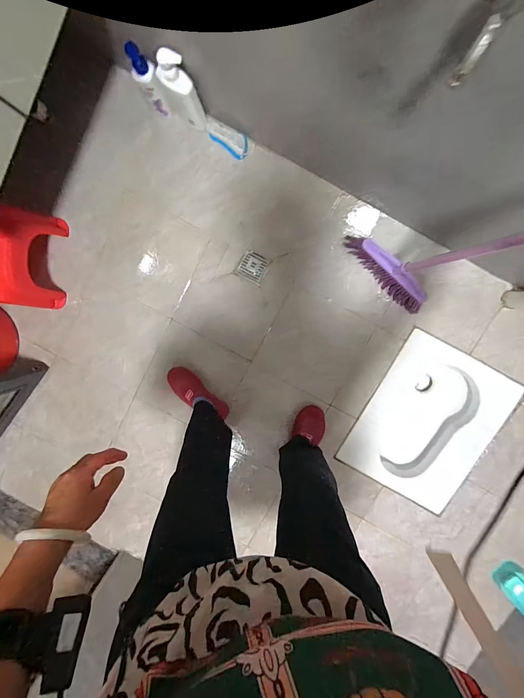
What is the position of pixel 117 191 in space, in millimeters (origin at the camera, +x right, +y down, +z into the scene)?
(-478, -519, 1062)

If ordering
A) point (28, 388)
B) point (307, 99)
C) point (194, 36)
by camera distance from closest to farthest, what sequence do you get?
point (194, 36) → point (307, 99) → point (28, 388)

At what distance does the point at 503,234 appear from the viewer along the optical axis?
2.659ft

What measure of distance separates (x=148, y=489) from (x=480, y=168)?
1410mm

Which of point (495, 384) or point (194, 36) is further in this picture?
point (495, 384)

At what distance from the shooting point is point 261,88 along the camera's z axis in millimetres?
901

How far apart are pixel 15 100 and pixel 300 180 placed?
74.6 centimetres

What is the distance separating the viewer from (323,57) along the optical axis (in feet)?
2.728

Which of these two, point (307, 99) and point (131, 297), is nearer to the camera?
point (307, 99)

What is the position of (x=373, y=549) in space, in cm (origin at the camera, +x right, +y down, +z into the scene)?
(39.2, 70.9, 113.7)

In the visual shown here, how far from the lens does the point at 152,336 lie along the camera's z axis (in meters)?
1.115

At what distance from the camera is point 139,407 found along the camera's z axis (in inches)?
45.90

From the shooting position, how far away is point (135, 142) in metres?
1.016

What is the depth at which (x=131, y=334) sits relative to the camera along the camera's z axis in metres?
1.122

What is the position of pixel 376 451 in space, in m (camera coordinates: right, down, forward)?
(0.404, 0.364, 1.139)

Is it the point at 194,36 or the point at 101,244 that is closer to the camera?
the point at 194,36

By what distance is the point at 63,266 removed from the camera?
1.078m

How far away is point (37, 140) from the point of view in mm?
968

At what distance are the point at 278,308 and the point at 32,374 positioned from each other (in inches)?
36.39

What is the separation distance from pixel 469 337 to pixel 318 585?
0.944 m

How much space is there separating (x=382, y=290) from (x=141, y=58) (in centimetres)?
88.6

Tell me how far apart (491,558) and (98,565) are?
4.737 ft

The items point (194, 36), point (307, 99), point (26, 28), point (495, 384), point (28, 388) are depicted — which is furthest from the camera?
point (28, 388)
